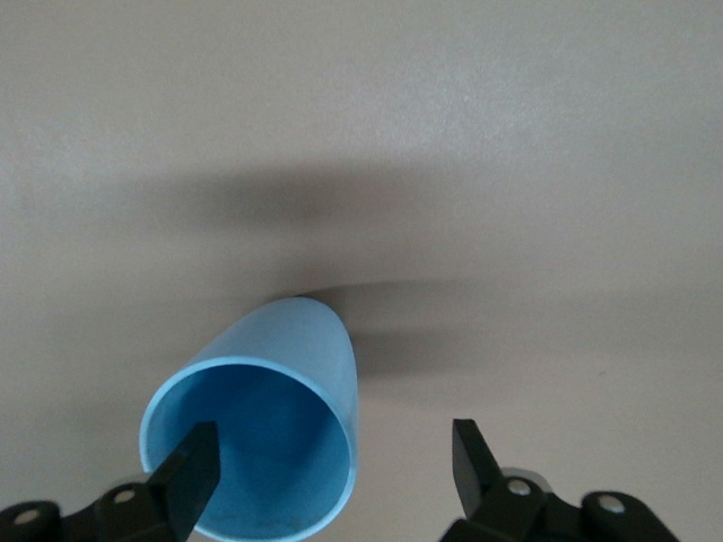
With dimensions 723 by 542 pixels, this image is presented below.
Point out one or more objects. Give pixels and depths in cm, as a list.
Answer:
- cup (272, 418): 22.1 cm

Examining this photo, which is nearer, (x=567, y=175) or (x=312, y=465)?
(x=312, y=465)

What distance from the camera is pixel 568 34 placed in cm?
20.6

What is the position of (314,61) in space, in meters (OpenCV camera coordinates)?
(-0.025, -0.105, 0.216)

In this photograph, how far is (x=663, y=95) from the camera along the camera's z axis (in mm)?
210

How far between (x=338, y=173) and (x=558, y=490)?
234 millimetres

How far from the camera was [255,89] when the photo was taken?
22.2cm

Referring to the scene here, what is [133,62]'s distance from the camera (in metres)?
0.222

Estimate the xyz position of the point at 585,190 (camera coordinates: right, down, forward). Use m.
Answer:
(0.114, -0.042, 0.224)

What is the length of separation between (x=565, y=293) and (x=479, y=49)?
0.440ft

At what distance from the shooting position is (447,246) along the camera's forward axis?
0.773ft

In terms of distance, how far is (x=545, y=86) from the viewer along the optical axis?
0.212 metres

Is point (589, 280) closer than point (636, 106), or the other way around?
point (636, 106)

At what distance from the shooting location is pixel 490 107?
217mm

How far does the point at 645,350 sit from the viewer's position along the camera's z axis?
9.57 inches

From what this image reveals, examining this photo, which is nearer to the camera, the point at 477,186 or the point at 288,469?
the point at 288,469

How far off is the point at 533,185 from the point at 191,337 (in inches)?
8.29

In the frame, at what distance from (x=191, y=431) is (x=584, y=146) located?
21.7cm
